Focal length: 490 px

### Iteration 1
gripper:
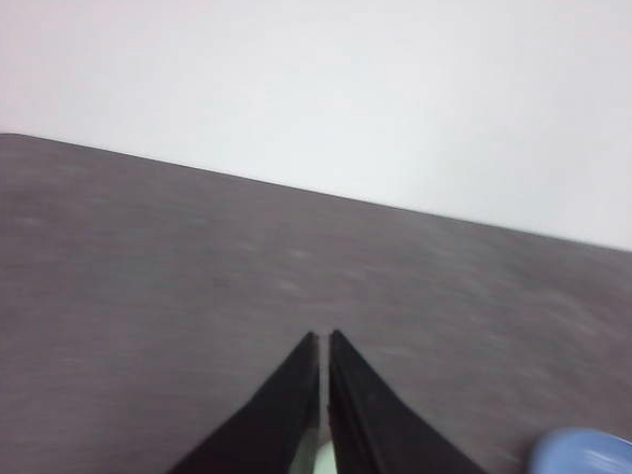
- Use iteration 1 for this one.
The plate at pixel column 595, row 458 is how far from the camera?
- 45.6cm, roughly.
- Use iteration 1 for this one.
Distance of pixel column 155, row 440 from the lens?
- Around 36.5cm.

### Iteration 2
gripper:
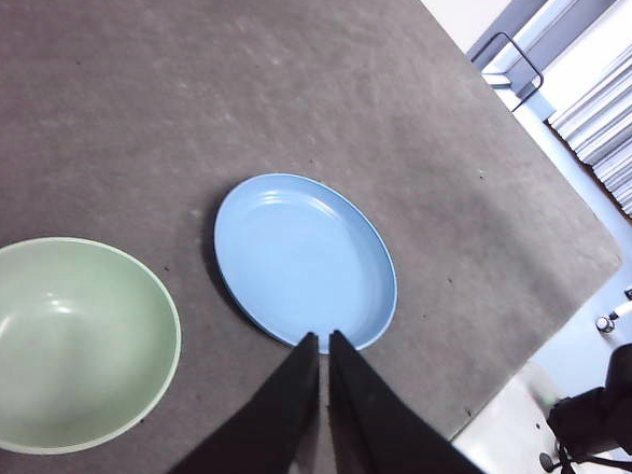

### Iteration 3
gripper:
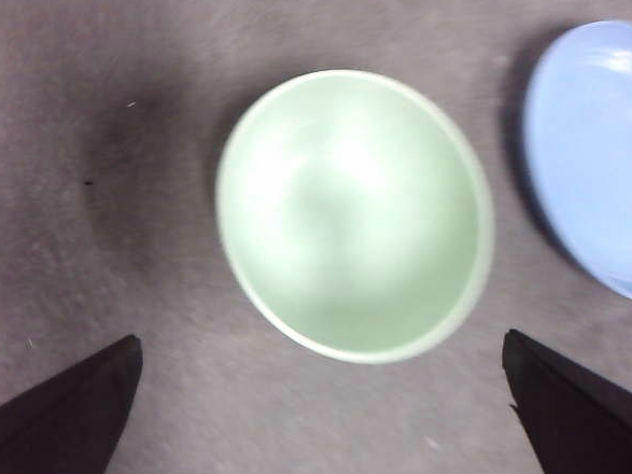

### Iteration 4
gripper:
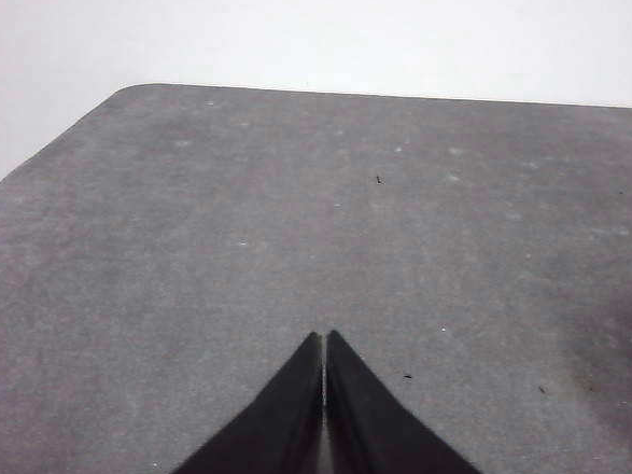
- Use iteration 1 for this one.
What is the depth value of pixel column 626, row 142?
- I'd estimate 84.4cm.
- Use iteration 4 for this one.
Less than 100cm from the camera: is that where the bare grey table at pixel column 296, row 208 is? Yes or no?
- yes
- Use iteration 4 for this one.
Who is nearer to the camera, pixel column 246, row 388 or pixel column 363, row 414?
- Pixel column 363, row 414 is closest.
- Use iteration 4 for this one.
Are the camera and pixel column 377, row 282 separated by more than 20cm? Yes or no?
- yes
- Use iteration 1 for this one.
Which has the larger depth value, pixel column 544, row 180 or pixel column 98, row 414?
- The farther one is pixel column 544, row 180.
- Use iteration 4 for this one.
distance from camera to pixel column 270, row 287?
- I'd say 33.6cm.
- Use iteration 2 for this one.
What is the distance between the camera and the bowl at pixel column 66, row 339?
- Close to 35.3cm.
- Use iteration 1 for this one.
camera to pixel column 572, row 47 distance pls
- That's 74.0cm.
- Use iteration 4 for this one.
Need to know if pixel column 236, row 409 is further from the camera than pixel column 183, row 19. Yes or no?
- no
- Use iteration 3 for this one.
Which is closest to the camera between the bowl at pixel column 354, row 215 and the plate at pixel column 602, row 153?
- It's the bowl.
